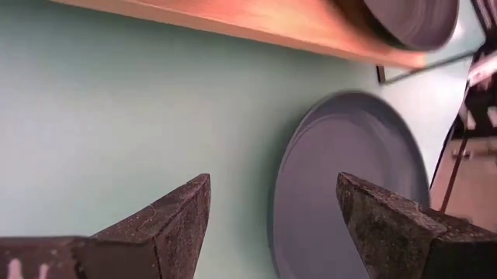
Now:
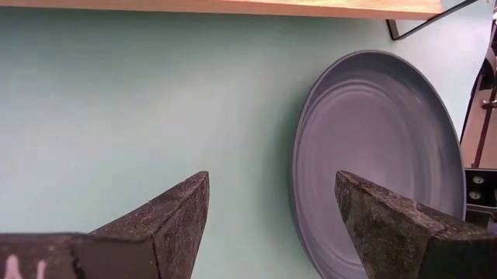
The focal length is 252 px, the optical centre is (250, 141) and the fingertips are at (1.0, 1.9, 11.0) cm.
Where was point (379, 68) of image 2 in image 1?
[366, 108]
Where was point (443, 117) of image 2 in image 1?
[417, 158]
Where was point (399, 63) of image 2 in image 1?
[384, 106]
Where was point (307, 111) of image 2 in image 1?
[296, 135]
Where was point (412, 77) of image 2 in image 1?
[394, 119]
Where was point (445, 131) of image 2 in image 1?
[417, 171]
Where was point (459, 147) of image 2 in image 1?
[429, 190]
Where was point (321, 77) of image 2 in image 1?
[315, 106]
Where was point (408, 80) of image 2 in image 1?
[390, 121]
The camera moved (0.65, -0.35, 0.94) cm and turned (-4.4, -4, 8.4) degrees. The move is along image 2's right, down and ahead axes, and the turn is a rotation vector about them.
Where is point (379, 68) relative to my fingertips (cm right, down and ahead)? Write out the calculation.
Match in image 1: (366, 108)
Lens distortion: small
With the camera's turn undone = (366, 108) rotated by (4.4, 4, -8.4) degrees = (382, 68)
Parallax in x = 382 - 379 = 3 px, too small to triangulate
Depth by eye ≈ 21.3 cm
Right of the camera = (x - centre x) · depth / focal length = (379 - 250) · 21.3 / 252 = 10.9 cm
Down from the camera = (y - centre y) · depth / focal length = (68 - 141) · 21.3 / 252 = -6.2 cm
From the fingertips = (right, down, depth) - fingertips = (10.9, -6.2, 21.3) - (1.0, 1.9, 11.0) = (9.9, -8.1, 10.3) cm
Between the fingers? no
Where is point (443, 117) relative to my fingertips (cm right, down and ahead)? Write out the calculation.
Match in image 1: (417, 158)
Lens distortion: small
With the camera's turn undone = (417, 158) rotated by (4.4, 4, -8.4) degrees = (443, 112)
Parallax in y = 112 - 117 = -5 px, too small to triangulate
Depth by eye ≈ 22.4 cm
Right of the camera ≈ 17.3 cm
Down from the camera ≈ -2.2 cm
From the fingertips = (right, down, depth) - fingertips = (17.3, -2.2, 22.4) - (1.0, 1.9, 11.0) = (16.3, -4.1, 11.4) cm
Between the fingers? no
